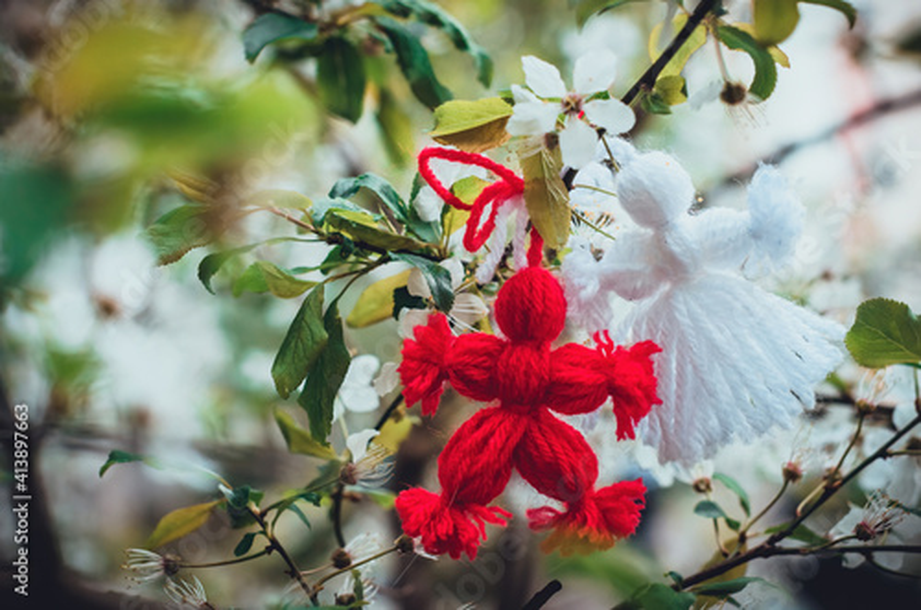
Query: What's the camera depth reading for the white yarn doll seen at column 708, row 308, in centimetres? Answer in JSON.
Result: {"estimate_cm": 21.2}
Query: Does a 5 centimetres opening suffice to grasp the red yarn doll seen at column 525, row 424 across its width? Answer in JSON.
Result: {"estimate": false}
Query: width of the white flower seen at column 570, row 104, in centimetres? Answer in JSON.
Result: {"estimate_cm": 3.0}
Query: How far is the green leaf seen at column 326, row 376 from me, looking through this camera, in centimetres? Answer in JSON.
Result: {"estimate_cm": 22.6}
